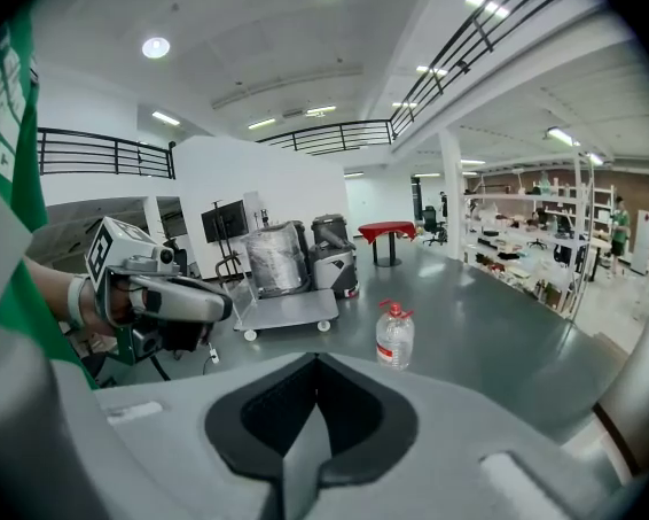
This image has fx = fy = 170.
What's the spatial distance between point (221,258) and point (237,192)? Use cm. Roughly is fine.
164 centimetres
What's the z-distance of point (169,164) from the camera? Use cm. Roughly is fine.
Roughly 321 centimetres.
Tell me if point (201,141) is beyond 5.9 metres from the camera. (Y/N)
N
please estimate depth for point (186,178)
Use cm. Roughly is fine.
It's roughly 336 centimetres from the lens.
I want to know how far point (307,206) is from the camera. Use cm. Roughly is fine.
It's 355 centimetres away.
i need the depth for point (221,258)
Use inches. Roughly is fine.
It's about 153 inches away.
